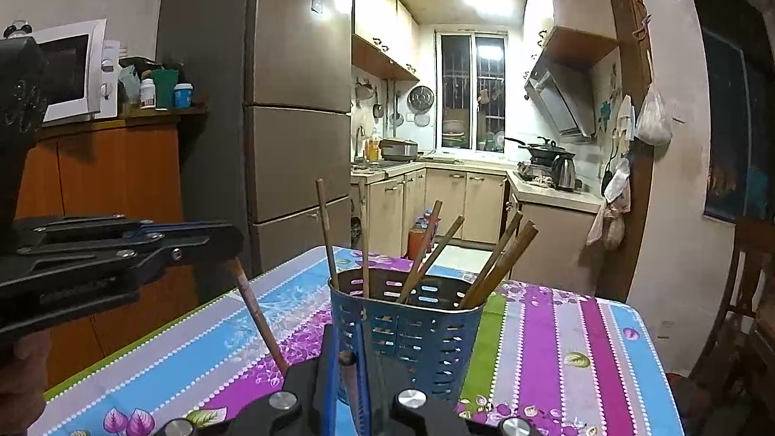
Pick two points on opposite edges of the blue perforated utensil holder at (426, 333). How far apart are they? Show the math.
Real span ≈ 14.6 cm
Edge pixels: (331, 307), (473, 346)
Span in pixels = √((473 - 331)² + (346 - 307)²) = 147 px
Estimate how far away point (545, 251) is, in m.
1.49
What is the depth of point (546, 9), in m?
1.21
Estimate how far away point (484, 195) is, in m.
2.87
